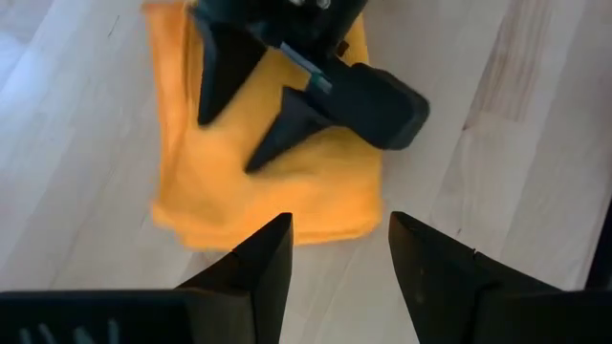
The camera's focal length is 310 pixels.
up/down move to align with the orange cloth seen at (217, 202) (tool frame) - Down: 3.7 cm
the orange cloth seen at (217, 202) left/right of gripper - Left
